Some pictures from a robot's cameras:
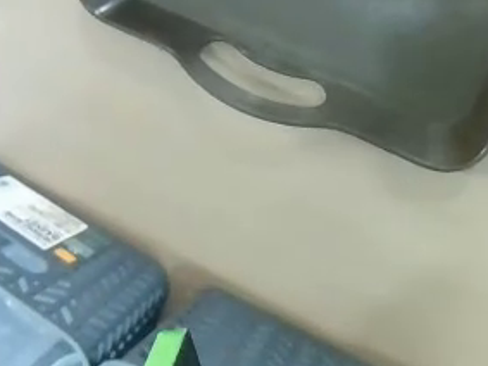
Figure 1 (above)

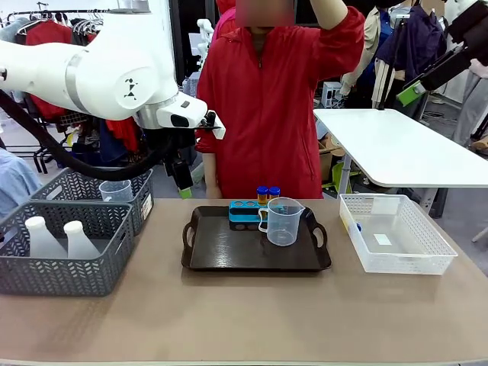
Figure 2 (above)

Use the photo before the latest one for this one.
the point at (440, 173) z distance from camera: 37.8 cm
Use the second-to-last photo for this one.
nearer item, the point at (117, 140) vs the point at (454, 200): the point at (454, 200)
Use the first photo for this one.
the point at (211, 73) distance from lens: 38.0 cm
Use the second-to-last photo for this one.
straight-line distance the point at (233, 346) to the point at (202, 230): 9.1 cm
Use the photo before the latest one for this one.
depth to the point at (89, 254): 43.7 cm
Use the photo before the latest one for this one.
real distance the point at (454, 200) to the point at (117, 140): 23.9 cm
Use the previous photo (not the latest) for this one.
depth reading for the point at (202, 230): 44.8 cm
